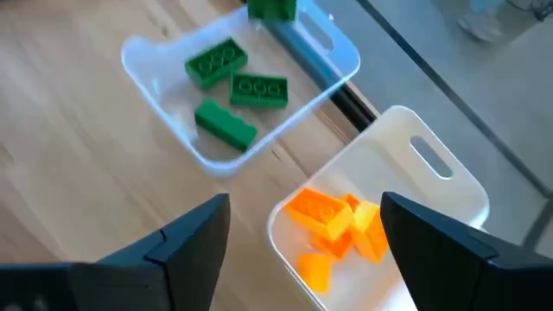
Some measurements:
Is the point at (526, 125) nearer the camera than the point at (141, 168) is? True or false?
False.
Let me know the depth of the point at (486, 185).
About 1.49 m.
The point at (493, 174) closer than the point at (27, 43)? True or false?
False.
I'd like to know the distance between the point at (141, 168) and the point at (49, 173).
About 0.08 m.
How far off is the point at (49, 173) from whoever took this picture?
About 0.26 m.
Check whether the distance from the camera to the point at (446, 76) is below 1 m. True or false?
False.
